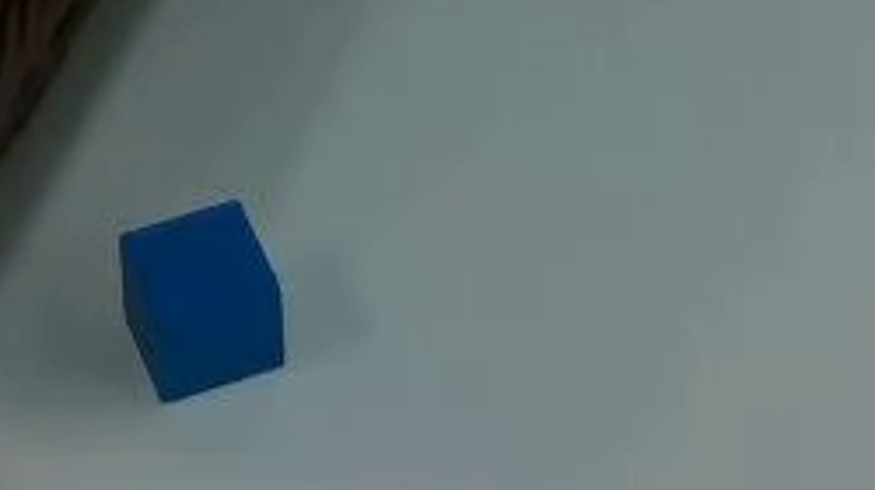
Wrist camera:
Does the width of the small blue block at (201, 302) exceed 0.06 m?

no

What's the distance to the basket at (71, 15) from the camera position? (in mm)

Estimated at 515 mm.

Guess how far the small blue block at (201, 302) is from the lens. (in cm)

It's 46.2 cm away.

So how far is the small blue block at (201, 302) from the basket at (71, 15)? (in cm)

It comes to 9.2 cm.

